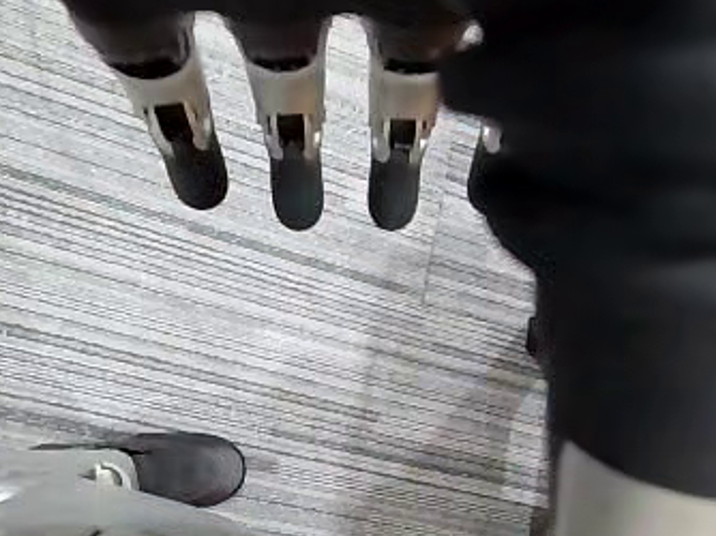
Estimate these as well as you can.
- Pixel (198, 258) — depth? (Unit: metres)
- 0.615 m.
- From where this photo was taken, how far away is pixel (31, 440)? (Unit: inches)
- 20.8 in.
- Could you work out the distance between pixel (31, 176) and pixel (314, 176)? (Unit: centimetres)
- 49.3 cm.
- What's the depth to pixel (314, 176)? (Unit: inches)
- 7.5 in.
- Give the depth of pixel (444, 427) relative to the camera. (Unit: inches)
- 24.8 in.
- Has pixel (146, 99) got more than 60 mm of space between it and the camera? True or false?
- True.
